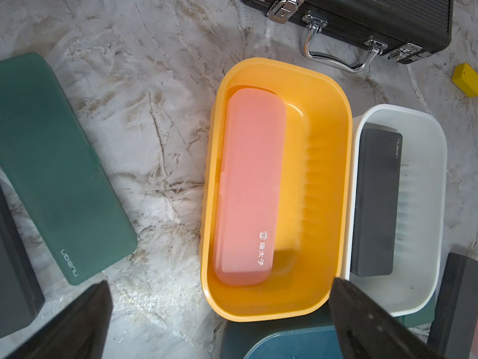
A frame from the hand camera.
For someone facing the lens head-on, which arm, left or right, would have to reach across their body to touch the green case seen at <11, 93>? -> Left.
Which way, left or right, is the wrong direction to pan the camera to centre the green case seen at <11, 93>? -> Right.
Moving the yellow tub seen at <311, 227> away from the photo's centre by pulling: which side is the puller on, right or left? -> Right.
